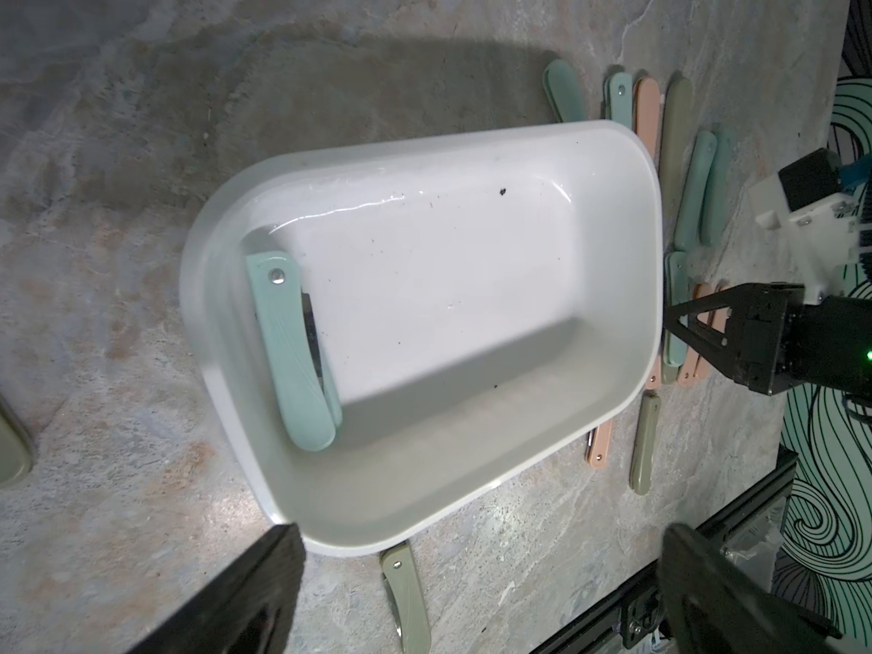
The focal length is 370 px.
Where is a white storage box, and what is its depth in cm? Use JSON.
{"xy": [612, 316], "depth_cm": 26.4}
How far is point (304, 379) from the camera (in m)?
0.18
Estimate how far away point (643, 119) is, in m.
0.28
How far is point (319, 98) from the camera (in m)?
0.18
